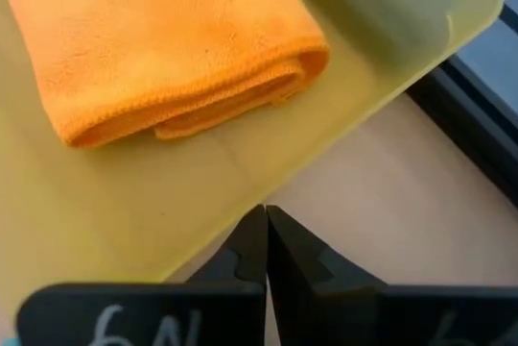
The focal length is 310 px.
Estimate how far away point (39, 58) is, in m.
0.133
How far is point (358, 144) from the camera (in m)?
0.167
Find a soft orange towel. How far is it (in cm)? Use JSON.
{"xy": [164, 65], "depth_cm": 13.0}
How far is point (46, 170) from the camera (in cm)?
15.2
